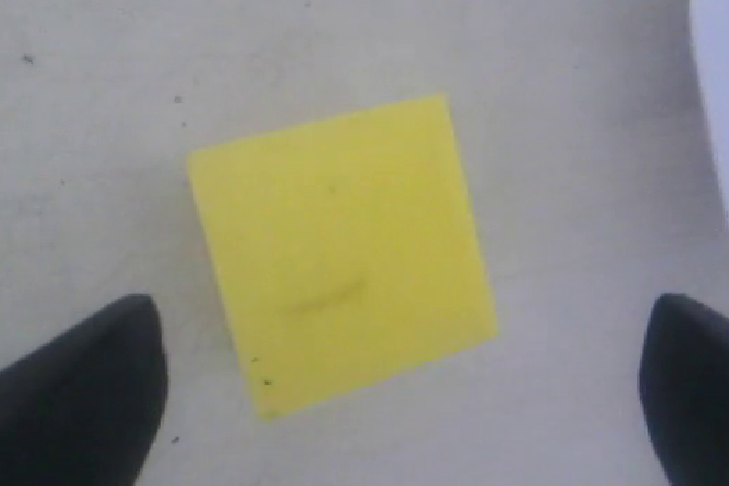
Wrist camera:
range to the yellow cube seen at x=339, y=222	14.8 centimeters
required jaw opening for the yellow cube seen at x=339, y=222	5.9 centimeters
